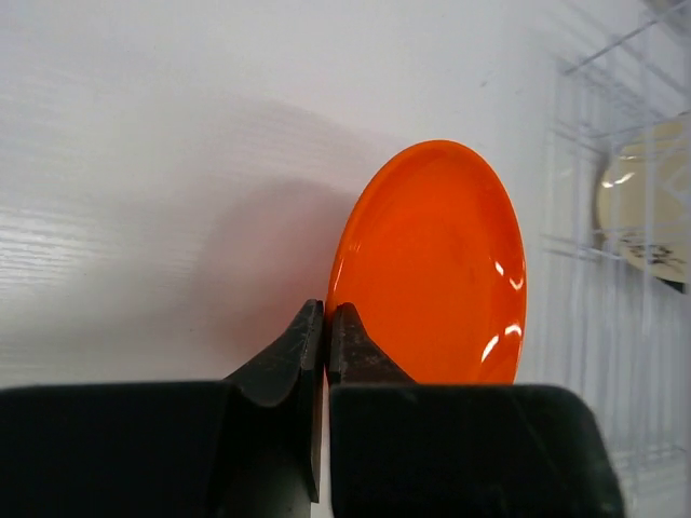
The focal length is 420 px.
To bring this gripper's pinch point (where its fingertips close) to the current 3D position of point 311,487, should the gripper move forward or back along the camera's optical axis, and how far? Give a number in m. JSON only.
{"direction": "back", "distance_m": 0.062}

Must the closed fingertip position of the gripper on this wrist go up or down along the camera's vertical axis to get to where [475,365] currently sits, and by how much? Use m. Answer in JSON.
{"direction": "down", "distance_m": 0.035}

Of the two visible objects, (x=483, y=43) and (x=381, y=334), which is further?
(x=483, y=43)

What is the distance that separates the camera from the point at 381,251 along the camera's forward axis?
0.559 ft

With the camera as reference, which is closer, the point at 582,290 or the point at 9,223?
the point at 9,223

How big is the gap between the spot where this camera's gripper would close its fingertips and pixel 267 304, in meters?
0.084

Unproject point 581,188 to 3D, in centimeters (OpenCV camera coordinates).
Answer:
(21.9, -7.2, 39.4)

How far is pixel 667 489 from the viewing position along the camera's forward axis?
0.459 m

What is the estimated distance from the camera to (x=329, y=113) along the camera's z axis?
9.86 inches

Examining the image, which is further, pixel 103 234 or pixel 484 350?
pixel 484 350

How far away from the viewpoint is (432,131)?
0.294 metres

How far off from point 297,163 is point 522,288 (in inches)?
5.53

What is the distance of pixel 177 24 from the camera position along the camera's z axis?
20.4cm

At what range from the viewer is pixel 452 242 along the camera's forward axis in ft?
0.654

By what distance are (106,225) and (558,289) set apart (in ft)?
1.134

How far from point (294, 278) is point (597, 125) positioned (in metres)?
0.363

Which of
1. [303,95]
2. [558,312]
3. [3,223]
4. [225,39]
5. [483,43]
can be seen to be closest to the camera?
[3,223]

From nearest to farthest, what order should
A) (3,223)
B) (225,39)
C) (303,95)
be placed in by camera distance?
(3,223)
(225,39)
(303,95)

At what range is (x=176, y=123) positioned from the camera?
0.203 m

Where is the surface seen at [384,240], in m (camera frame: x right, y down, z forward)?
(0.015, -0.010, 0.171)

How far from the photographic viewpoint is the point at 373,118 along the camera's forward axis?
267 millimetres

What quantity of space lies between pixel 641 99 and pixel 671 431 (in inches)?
14.70

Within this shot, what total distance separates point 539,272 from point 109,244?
315mm

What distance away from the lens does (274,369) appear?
0.087m

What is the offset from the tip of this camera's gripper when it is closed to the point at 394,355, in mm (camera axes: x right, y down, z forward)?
(25, 22, 27)

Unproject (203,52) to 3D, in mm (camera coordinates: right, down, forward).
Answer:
(-73, -107, 210)

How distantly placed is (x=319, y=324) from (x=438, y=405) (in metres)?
0.090
